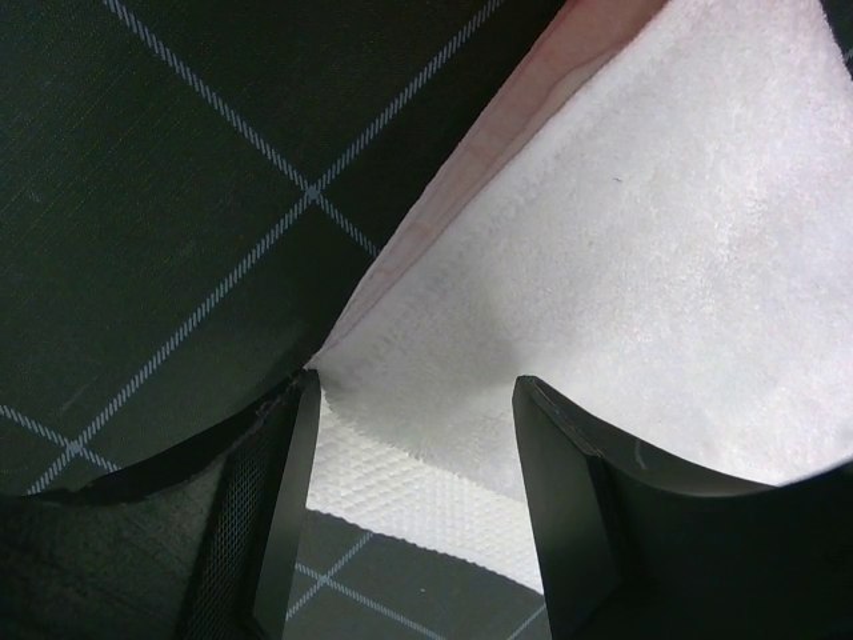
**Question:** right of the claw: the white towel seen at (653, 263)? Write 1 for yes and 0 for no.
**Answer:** 1

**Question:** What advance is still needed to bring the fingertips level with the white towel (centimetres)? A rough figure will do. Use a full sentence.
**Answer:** Depth-wise, along the approach, the white towel lies in front of the fingers by 5 centimetres.

